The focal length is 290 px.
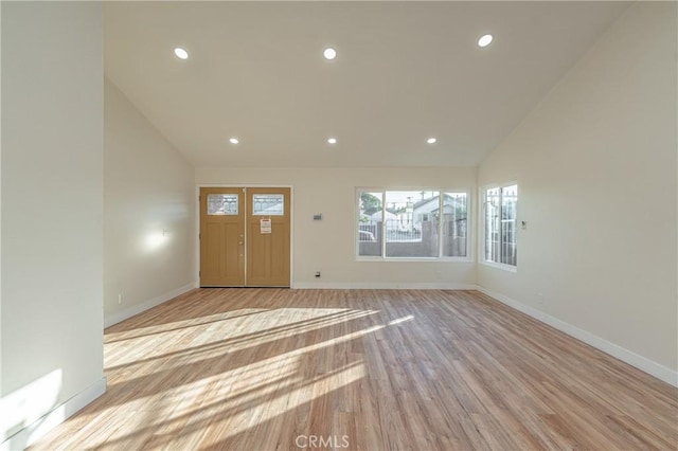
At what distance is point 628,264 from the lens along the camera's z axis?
9.11 feet

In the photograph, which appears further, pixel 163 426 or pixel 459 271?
pixel 459 271

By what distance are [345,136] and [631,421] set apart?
445cm

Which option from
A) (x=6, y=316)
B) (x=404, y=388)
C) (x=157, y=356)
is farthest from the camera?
(x=157, y=356)

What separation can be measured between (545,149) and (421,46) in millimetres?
2232

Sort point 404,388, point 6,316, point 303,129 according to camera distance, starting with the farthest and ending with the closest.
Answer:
point 303,129 → point 404,388 → point 6,316

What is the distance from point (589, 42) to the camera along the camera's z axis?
10.2ft

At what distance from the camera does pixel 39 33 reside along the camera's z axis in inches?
69.1

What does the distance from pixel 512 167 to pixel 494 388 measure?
3.62 metres

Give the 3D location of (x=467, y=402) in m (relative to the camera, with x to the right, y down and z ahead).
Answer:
(0.93, 1.29, 2.09)

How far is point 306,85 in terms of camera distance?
148 inches

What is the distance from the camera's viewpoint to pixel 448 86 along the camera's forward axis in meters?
3.77

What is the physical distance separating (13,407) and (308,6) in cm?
372

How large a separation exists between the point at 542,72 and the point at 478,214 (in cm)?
279

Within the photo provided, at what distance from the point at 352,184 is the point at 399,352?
3.59 metres

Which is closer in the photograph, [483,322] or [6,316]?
[6,316]

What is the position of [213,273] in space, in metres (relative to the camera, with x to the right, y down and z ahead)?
(-2.56, 0.98, 5.87)

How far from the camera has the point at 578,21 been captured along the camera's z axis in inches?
115

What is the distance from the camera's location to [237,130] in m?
4.70

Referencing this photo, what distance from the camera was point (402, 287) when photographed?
19.0 ft

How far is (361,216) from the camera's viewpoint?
234 inches

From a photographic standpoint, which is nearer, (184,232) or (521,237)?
(521,237)

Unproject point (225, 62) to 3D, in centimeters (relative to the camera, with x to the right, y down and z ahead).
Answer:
(-136, -194, 344)
